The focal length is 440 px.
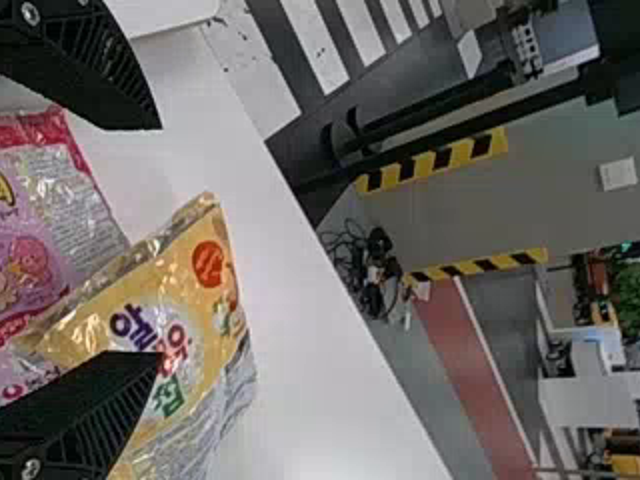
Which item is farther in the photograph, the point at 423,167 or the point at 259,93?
the point at 423,167

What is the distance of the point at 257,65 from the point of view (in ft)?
6.16

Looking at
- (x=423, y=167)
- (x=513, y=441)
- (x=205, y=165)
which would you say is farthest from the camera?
(x=513, y=441)

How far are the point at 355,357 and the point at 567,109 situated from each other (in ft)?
5.68

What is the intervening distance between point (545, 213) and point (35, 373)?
7.113 ft

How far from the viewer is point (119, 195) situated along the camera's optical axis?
402 millimetres

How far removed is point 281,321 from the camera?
21.14 inches

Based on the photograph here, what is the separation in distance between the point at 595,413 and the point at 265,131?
541.7 centimetres

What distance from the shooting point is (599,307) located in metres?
6.90

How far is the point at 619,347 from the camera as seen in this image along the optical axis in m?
6.39

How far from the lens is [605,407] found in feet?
16.72

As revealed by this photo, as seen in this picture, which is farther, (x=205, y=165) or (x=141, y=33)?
(x=205, y=165)

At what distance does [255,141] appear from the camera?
23.24 inches

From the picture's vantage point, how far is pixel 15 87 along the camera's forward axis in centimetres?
33.6

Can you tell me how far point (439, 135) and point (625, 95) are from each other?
48.4cm

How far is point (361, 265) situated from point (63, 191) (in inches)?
74.68

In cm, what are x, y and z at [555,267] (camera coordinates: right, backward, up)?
(399.1, -741.3, -46.0)

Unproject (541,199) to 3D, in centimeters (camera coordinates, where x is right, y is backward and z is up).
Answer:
(102.7, -202.9, 19.1)

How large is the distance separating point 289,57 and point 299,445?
1970mm

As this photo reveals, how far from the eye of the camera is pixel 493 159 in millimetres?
2035

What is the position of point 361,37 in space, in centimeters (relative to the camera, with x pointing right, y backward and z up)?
(27.8, -297.0, 139.6)

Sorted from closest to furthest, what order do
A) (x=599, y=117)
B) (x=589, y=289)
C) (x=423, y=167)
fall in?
(x=599, y=117) < (x=423, y=167) < (x=589, y=289)

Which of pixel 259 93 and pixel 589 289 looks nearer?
pixel 259 93
